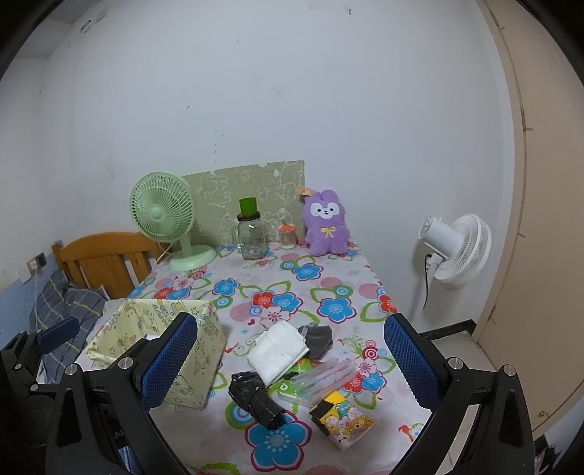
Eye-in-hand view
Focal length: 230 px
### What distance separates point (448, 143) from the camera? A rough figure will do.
0.65 m

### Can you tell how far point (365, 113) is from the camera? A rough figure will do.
0.63 m

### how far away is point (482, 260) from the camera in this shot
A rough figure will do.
0.51 m

